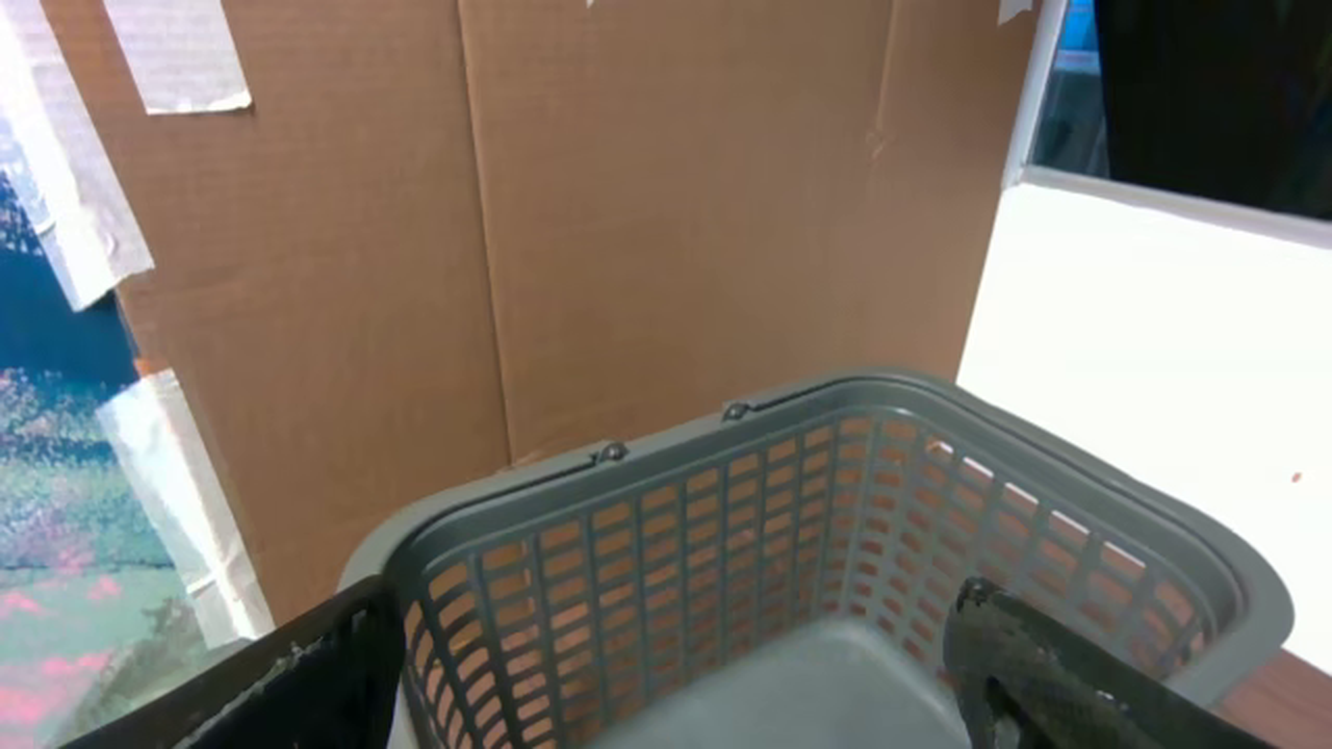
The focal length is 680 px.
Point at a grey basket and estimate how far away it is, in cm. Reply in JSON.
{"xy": [604, 571], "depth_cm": 44.8}
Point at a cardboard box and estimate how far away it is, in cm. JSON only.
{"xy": [556, 217], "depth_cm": 47.8}
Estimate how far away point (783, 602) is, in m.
0.554
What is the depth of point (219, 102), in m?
0.349
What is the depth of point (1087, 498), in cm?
41.6
